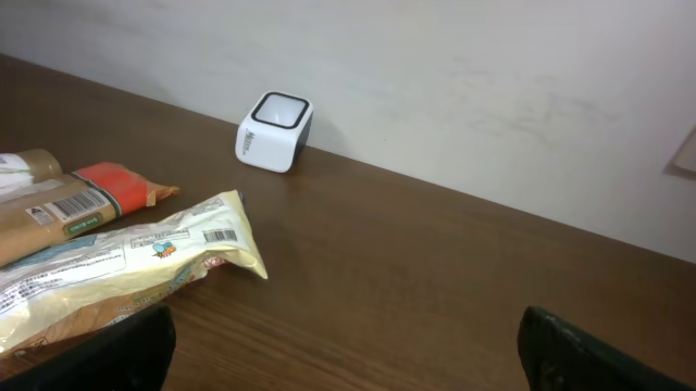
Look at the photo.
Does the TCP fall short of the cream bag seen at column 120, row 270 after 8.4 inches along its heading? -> no
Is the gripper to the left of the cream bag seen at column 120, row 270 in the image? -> no
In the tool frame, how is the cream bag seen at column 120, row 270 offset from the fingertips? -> left: 6.4 inches, down: 3.3 inches, forward: 5.3 inches
